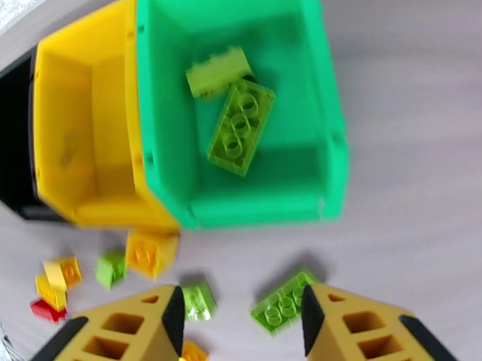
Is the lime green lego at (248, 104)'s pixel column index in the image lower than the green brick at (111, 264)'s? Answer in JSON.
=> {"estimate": "no"}
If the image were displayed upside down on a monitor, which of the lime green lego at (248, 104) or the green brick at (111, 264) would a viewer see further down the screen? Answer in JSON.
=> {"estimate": "the lime green lego"}
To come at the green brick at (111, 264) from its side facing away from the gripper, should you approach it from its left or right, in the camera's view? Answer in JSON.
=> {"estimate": "left"}
